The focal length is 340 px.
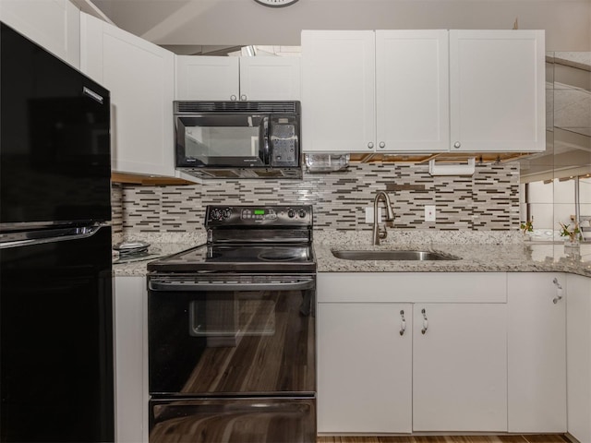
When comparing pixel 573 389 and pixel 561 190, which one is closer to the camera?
pixel 573 389

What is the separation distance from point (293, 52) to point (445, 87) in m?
0.92

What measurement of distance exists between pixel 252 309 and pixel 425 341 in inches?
31.1

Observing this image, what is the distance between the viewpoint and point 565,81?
212 cm

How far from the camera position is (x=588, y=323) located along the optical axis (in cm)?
140

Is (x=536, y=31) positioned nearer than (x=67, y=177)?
No

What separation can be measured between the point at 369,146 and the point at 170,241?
4.48 feet

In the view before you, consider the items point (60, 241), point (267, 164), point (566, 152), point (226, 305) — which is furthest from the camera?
point (566, 152)

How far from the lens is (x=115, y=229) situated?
210cm

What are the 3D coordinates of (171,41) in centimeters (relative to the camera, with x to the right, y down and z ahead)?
(-82, -118, 223)

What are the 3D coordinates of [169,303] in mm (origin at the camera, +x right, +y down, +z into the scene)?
(-538, 349, 1445)

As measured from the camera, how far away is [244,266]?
1.45m

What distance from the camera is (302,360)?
4.77 ft

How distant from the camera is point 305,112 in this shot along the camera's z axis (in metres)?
1.84

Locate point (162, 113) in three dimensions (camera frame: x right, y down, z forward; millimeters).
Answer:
(-708, -575, 1810)

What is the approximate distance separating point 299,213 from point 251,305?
30.3 inches

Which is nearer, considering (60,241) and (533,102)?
(60,241)

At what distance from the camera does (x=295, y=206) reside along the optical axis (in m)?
2.08

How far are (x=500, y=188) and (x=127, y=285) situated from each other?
7.21 feet

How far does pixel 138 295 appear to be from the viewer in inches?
58.2

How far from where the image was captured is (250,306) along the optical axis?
4.76 ft

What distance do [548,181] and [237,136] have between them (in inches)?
76.5

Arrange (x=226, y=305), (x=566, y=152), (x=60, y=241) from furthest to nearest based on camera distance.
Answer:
(x=566, y=152) > (x=226, y=305) > (x=60, y=241)
